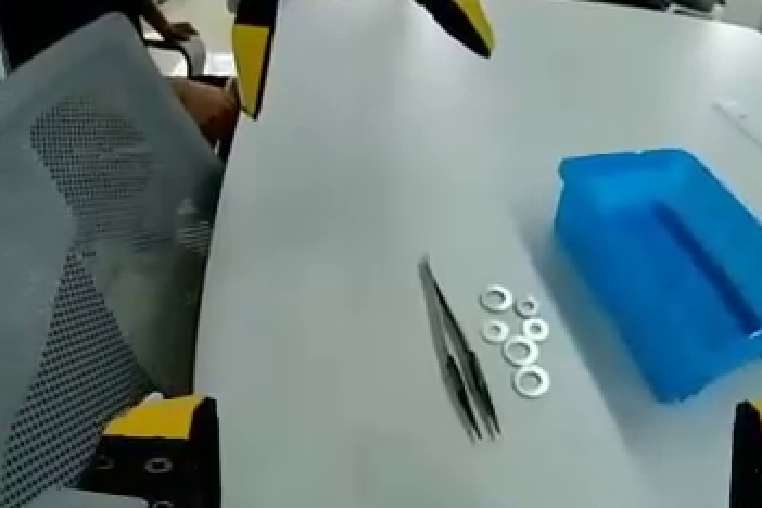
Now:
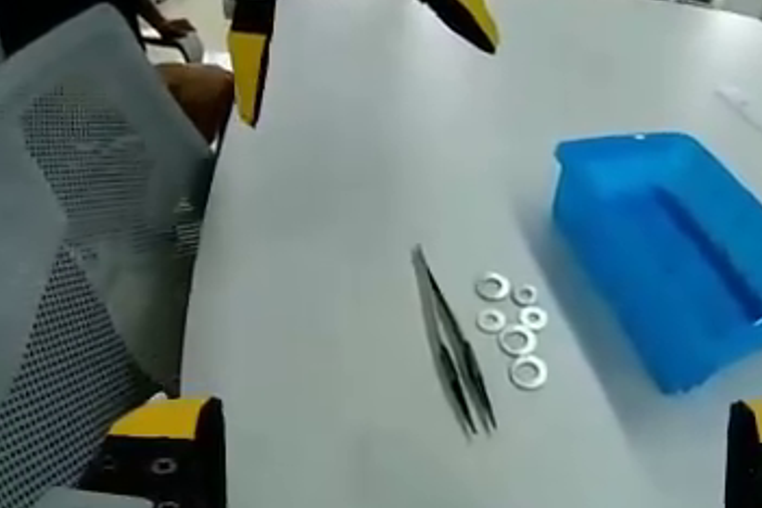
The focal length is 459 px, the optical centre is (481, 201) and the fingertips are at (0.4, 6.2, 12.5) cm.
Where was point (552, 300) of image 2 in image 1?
[554, 312]
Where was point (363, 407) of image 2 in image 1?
[371, 413]
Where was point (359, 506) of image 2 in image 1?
[360, 507]
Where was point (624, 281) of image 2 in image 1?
[624, 295]
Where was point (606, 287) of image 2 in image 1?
[607, 300]
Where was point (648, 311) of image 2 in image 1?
[646, 324]
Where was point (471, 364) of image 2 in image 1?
[476, 373]
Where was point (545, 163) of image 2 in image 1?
[549, 179]
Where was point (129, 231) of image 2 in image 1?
[130, 230]
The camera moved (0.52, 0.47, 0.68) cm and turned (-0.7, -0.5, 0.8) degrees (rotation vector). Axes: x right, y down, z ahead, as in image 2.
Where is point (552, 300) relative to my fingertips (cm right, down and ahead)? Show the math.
In image 1: (554, 312)
Lens distortion: small
Corrected for the turn = (554, 312) rotated by (0.7, 0.5, -0.8) degrees = (559, 305)
Shift in x = 559 - 552 = 7 px, too small to triangulate
Depth by eye ~ 25.9 cm
Right of the camera ~ 4.1 cm
Down from the camera ~ 5.8 cm
Offset = (right, down, depth) - fingertips = (4.1, 5.8, 25.9) - (0.4, 6.2, 12.5) = (3.7, -0.4, 13.4) cm
Is that point where the fingertips would close? no
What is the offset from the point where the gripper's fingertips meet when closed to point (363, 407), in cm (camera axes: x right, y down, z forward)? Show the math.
In image 1: (371, 413)
Lens distortion: large, but it has little effect on this depth
Corrected for the turn = (371, 413) rotated by (0.7, 0.5, -0.8) degrees = (379, 407)
Shift in x = 379 - 363 = 16 px
Pixels from centre = 379 - 481 = -102 px
Depth = (focal length * move right - pixels from centre * move ahead) / shift = (459 * 0.52 - (-102) * 0.68) / 16 = (238.68 - (-69.36)) / 16 = 308.04 / 16 = 19.3 cm
Right of the camera ~ -5.4 cm
Down from the camera ~ 9.5 cm
Offset = (right, down, depth) - fingertips = (-5.4, 9.5, 19.3) - (0.4, 6.2, 12.5) = (-5.8, 3.3, 6.8) cm
Is that point where the fingertips would close? no
